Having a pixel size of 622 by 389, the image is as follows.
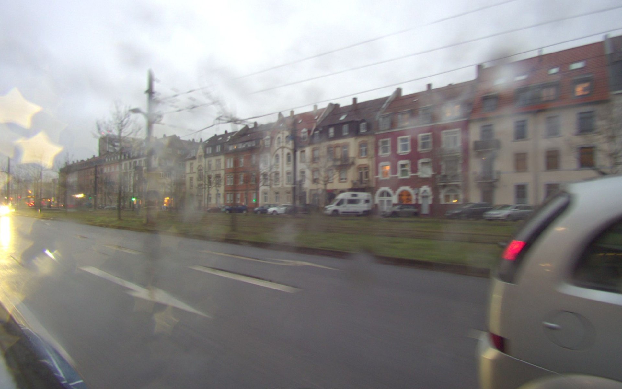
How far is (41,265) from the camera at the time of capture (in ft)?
26.5

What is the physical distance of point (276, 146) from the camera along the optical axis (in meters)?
57.7

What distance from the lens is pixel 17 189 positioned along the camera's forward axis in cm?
4759

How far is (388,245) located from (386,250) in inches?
53.6

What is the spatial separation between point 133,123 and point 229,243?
16325mm

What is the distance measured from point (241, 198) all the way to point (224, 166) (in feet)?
27.8

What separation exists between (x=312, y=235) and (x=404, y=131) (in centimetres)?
3234

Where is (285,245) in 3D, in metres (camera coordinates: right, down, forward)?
(-0.62, 1.53, 9.76)

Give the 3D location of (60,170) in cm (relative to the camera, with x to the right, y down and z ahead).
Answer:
(-2296, -205, 3020)

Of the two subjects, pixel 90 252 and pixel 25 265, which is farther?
pixel 90 252

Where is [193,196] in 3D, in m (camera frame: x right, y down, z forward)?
(-26.25, 0.73, 75.40)

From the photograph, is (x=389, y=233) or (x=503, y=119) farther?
(x=503, y=119)

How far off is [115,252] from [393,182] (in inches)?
1468

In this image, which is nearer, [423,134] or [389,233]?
[389,233]

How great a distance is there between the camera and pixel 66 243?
12.6m

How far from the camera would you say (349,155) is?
1857 inches

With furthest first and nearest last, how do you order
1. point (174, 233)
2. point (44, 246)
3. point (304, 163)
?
point (304, 163), point (174, 233), point (44, 246)

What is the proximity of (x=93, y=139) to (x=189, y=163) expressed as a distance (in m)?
57.7

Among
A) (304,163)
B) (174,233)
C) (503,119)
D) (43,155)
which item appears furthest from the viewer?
(304,163)

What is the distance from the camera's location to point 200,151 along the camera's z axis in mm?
73774

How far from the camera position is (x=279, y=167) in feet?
186

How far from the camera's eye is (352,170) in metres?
46.2

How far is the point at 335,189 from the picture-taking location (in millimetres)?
47984
